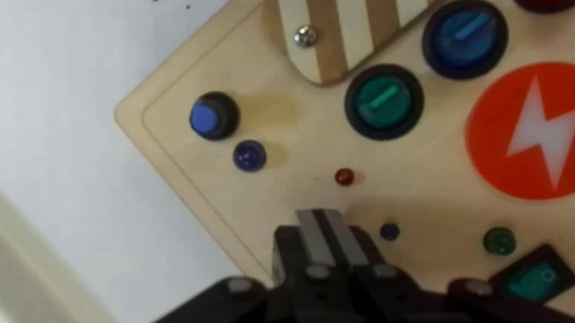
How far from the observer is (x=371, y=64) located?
6.70 inches

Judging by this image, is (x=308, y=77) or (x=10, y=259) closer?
(x=308, y=77)

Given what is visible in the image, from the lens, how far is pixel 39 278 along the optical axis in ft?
0.746

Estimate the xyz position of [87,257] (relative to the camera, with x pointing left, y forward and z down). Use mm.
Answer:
(86, 226, 41)

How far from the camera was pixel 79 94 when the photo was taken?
0.697ft

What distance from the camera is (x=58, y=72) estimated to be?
212mm

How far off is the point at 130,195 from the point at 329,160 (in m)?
0.089

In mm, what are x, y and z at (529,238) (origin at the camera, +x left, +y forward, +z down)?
(-72, 175, 23)

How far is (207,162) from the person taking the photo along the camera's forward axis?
179 mm

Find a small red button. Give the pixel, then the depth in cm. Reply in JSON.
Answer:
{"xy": [343, 177], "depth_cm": 17.6}

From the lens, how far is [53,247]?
0.226 meters

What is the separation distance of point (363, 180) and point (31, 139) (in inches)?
5.40

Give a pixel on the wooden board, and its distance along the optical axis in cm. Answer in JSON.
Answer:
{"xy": [413, 169], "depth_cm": 17.4}

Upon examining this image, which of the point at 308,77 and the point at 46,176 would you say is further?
the point at 46,176

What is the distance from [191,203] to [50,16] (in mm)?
97

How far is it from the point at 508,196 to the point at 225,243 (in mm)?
89

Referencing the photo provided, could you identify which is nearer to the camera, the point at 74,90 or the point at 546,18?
the point at 546,18

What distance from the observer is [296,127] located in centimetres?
17.5

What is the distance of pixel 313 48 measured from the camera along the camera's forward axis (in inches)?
6.56
